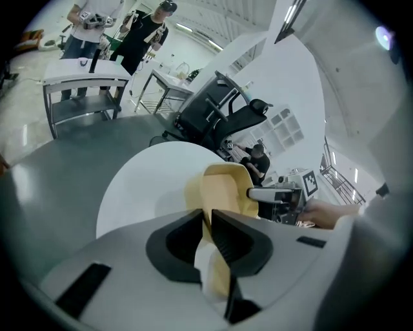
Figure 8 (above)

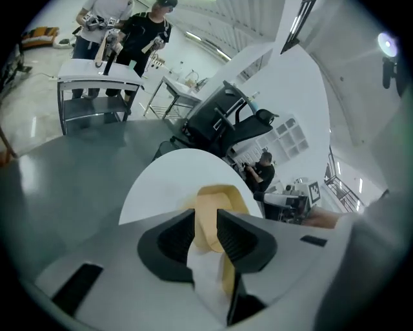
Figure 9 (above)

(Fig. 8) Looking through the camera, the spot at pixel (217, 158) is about 39cm away.
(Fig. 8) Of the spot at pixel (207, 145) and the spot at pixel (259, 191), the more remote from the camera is the spot at pixel (207, 145).
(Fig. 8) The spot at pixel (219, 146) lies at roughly 101cm from the camera.
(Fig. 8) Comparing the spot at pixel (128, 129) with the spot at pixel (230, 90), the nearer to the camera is the spot at pixel (128, 129).
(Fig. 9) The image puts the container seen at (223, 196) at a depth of 26cm.
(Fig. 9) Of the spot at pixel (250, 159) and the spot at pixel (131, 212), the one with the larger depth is the spot at pixel (250, 159).
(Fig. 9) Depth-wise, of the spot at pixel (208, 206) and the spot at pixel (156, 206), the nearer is the spot at pixel (156, 206).
